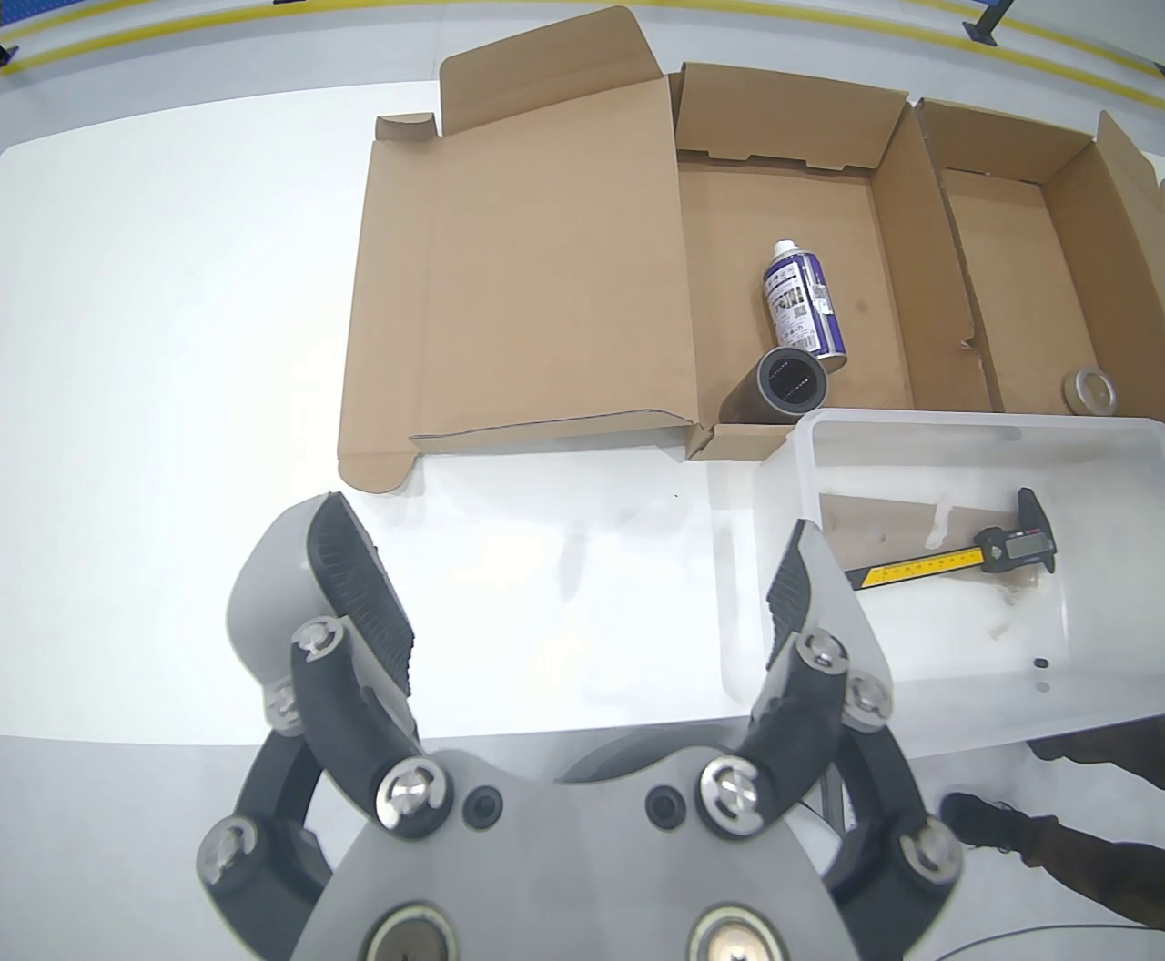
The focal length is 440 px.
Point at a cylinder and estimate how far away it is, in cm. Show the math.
Location: (783, 385)
Endpoints: (773, 349), (773, 423)
Size in pixels = 423 - 349 = 74 px
Actual size ≈ 5.0 cm
Depth = focal length * actual size / size in pixels = 440 * 5.0 / 74 = 29.7 cm
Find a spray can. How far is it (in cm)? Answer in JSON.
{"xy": [803, 315], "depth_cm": 32.8}
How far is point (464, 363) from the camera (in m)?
0.334
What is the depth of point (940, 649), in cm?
32.6
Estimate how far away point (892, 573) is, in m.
0.327
